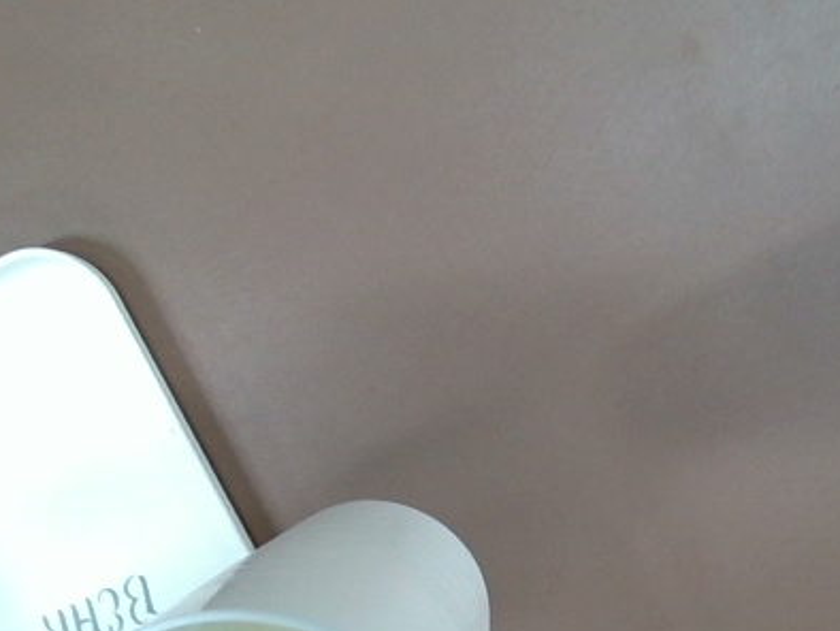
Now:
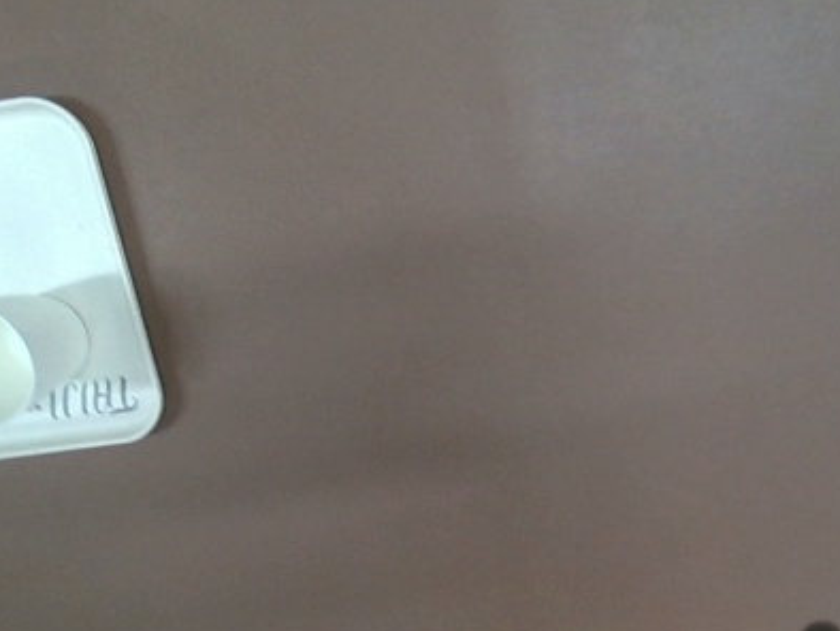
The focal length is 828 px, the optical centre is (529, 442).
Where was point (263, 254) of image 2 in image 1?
[381, 377]
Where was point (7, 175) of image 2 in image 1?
[15, 366]
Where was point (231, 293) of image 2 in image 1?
[349, 444]
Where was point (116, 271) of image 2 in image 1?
[186, 457]
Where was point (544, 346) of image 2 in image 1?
[834, 399]
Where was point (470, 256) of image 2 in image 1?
[688, 295]
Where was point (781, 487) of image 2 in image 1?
out of view
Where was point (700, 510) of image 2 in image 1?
out of view
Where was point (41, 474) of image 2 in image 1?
out of view
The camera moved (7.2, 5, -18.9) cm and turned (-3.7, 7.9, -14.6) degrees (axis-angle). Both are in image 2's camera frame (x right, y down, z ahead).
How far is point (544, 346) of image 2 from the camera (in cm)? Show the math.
In image 1: (834, 399)
Lens distortion: small
With the camera's turn undone = (834, 399) rotated by (3.7, -7.9, 14.6) degrees = (719, 410)
Shift in x = 719 - 544 = 175 px
Pixels from centre = 719 - 529 = 190 px
Depth = (focal length · move right - pixels from centre · move ahead) / shift = (828 · 7.2 - 190 · (-18.9)) / 175 = (5961.6 - (-3591)) / 175 = 9552.6 / 175 = 54.6 cm
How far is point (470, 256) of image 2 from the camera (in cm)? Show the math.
In image 1: (688, 295)
Lens distortion: small
With the camera's turn undone = (688, 295) rotated by (3.7, -7.9, 14.6) degrees = (613, 273)
Shift in x = 613 - 470 = 143 px
Pixels from centre = 613 - 529 = 84 px
Depth = (focal length · move right - pixels from centre · move ahead) / shift = (828 · 7.2 - 84 · (-18.9)) / 143 = (5961.6 - (-1587.6)) / 143 = 7549.2 / 143 = 52.8 cm
